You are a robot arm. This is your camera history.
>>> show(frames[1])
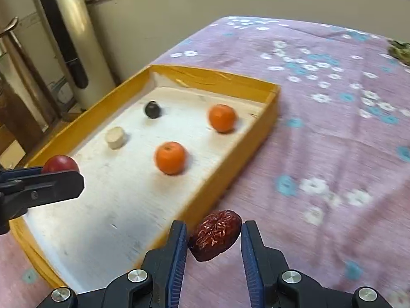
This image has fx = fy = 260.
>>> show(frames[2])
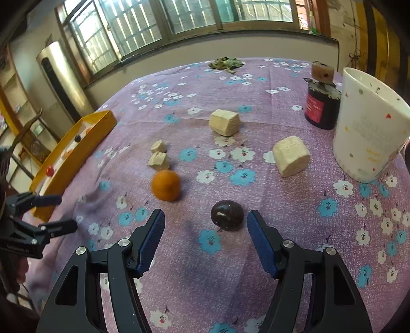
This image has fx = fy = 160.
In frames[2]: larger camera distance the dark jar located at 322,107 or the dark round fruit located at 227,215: the dark jar
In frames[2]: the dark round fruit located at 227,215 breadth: 0.029 m
